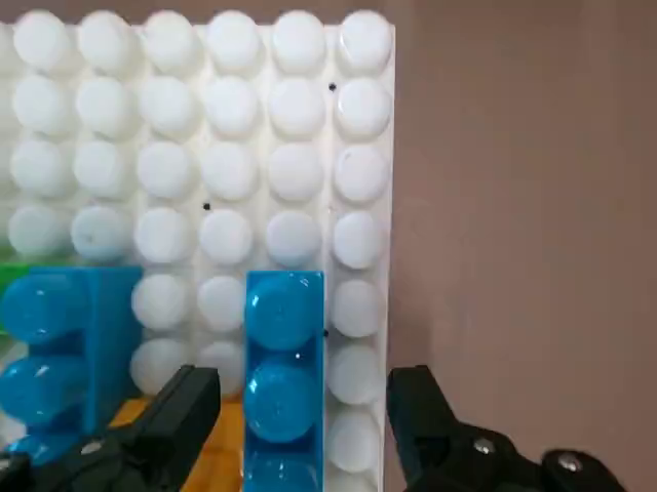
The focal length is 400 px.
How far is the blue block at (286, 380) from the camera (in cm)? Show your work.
True span ≈ 2.8 cm
Endpoints: (245, 380), (324, 381)
Span in pixels = √((324 - 245)² + (381 - 380)²) = 79 px
Distance from the camera = focal length × true span / span in pixels = 400 × 2.8 / 79 = 14.2 cm
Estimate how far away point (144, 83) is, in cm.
20.1
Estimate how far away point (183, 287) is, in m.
0.190
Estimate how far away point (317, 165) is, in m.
0.187
